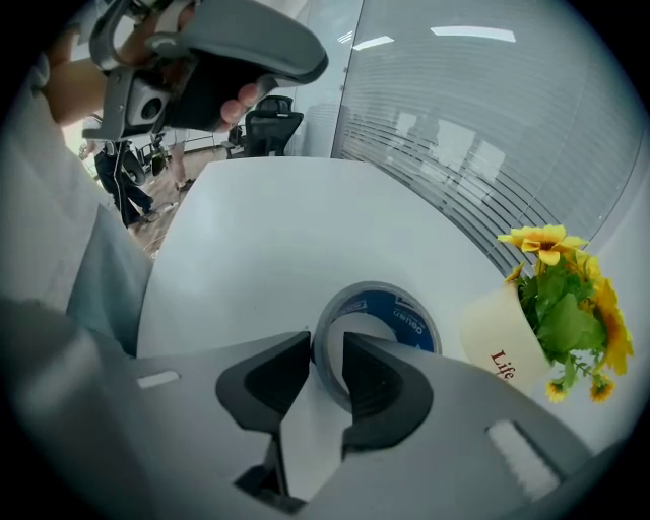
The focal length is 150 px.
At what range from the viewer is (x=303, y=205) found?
0.26 meters

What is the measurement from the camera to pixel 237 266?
0.16 meters

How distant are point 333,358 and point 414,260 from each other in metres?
0.18

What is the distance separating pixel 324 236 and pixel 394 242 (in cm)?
11.3

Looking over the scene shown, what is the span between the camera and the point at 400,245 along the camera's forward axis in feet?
0.76

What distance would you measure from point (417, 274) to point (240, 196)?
12.74 inches

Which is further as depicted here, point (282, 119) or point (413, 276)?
point (282, 119)

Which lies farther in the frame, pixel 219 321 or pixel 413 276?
pixel 413 276

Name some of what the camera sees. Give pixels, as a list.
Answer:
- tape (414, 328)

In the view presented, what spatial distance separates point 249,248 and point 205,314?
9.1cm

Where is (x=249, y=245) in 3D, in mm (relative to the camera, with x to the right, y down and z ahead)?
(-97, -15, 182)

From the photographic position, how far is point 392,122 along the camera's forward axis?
43.9 cm

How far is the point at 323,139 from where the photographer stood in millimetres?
889

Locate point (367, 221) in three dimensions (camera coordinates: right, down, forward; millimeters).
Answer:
(71, -61, 257)

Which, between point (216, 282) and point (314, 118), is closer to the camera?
point (216, 282)

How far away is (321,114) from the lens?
822mm

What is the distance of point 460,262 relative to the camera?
233 millimetres

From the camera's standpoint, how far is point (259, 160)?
398 mm
